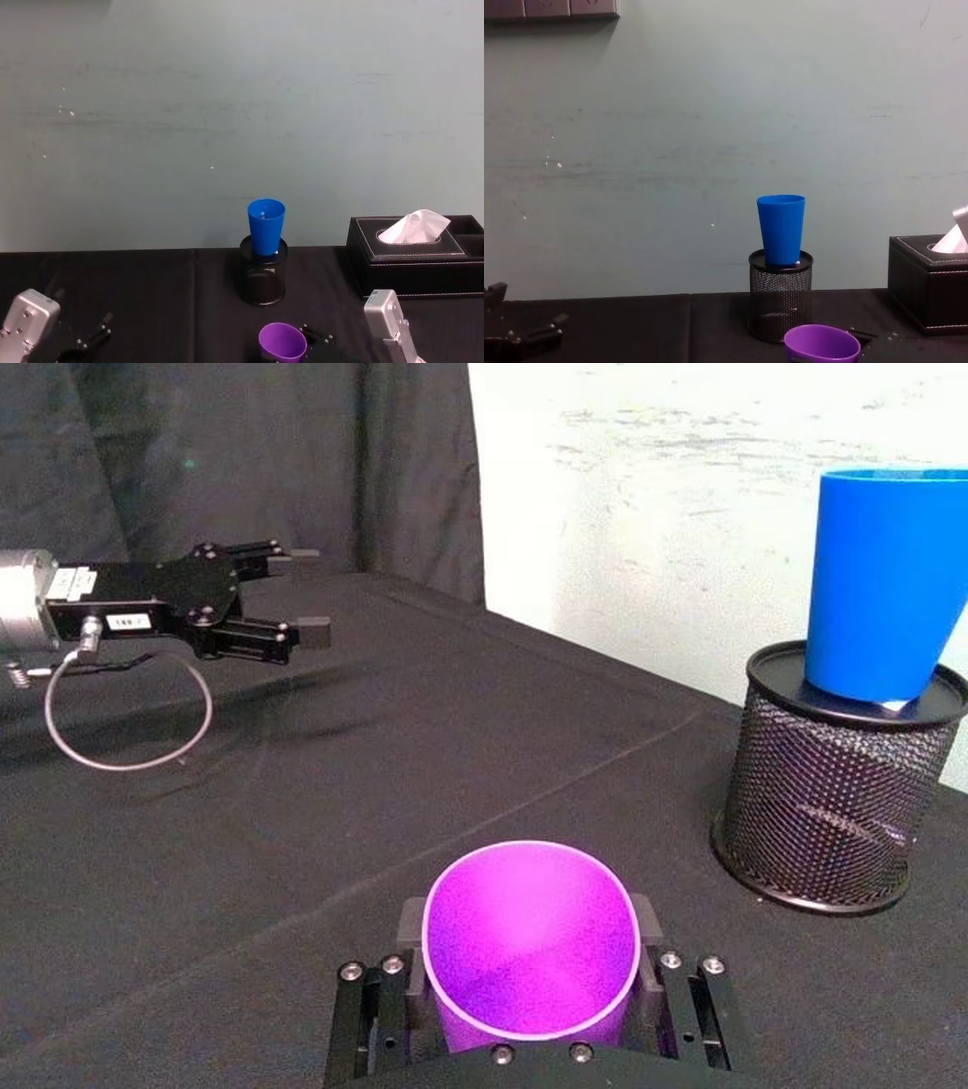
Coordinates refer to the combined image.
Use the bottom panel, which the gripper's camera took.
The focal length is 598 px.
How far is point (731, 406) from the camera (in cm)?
65.9
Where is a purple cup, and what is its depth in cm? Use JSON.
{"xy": [525, 946], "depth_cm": 17.4}
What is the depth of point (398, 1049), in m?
0.122
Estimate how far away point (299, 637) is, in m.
0.352
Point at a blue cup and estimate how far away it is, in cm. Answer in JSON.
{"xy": [885, 589], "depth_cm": 21.1}
